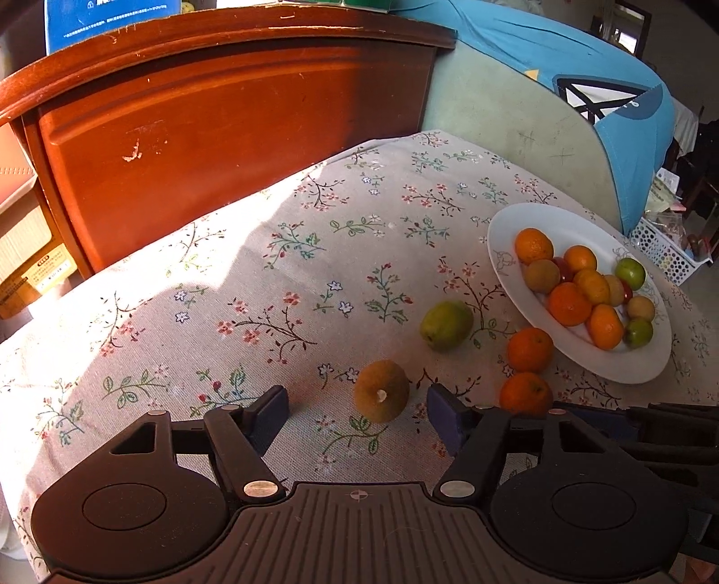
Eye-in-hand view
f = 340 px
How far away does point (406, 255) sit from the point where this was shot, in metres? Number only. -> 0.247
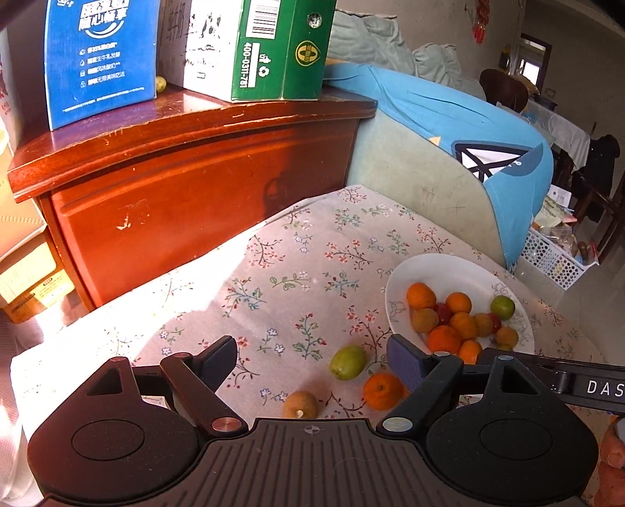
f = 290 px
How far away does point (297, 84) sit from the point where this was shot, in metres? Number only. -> 0.268
